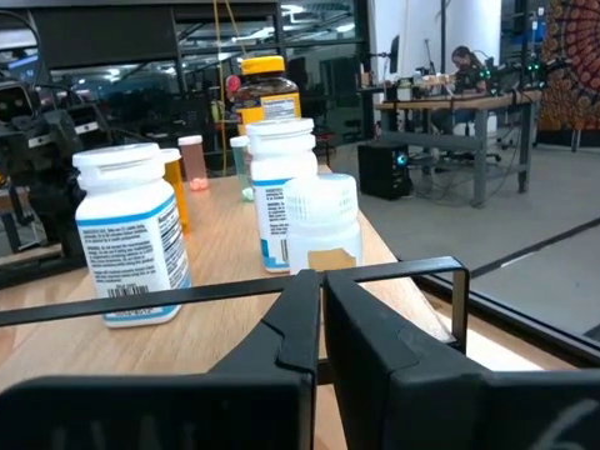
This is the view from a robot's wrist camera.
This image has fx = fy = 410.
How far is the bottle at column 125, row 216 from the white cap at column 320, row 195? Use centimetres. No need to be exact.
approx. 10 centimeters
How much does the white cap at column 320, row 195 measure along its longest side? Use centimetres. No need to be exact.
approx. 3 centimeters
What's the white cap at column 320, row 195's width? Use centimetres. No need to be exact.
approx. 2 centimeters
